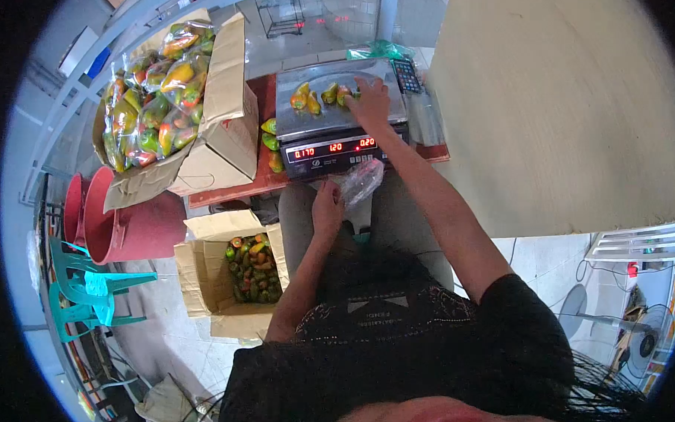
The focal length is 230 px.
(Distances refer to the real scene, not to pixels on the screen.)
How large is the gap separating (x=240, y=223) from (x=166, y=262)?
90.4cm

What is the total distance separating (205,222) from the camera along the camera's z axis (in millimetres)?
706

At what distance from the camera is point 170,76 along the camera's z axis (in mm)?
283

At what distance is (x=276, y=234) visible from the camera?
2.325 feet

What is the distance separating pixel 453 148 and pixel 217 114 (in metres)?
0.60

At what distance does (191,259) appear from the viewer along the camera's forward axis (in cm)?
70.1

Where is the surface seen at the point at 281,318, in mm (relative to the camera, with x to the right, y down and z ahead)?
(-104, 195, 374)

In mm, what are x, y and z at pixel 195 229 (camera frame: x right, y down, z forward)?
(-518, 71, 721)

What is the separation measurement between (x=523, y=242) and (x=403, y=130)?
0.99 metres

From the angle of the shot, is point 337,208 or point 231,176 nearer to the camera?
point 337,208

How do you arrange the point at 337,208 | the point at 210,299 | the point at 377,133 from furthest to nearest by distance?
the point at 210,299 > the point at 337,208 > the point at 377,133

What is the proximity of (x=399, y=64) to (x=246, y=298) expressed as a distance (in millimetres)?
1127

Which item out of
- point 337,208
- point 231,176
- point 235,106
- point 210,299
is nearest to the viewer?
point 235,106

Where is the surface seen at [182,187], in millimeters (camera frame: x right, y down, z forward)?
(-447, -65, 548)

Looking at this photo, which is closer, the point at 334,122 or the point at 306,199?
the point at 334,122

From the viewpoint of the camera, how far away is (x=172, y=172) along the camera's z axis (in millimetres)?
315

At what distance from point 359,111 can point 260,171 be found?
0.35 m

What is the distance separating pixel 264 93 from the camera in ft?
2.29

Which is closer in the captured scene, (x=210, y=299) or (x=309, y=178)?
(x=309, y=178)

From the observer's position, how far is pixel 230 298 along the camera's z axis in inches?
35.10

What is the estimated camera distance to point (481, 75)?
347 millimetres

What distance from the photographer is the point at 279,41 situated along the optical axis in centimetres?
281.5

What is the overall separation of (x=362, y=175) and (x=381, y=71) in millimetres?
317
